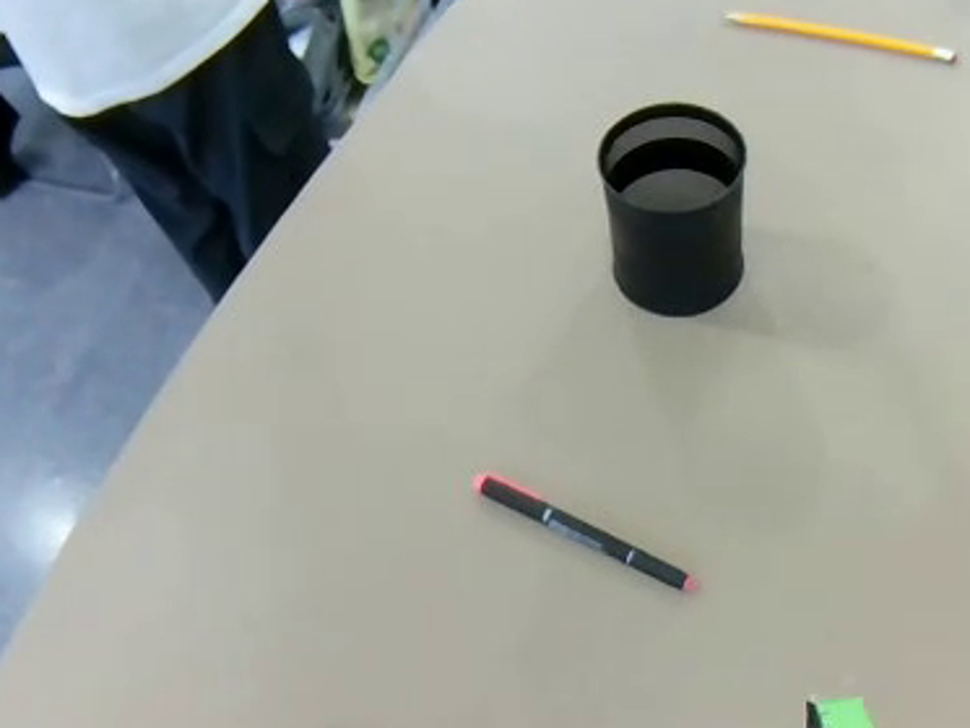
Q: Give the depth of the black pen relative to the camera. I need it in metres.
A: The depth is 0.532 m.
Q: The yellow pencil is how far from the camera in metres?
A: 0.661 m or so.
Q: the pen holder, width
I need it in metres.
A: That'd be about 0.071 m.
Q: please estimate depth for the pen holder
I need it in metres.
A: The depth is 0.541 m.
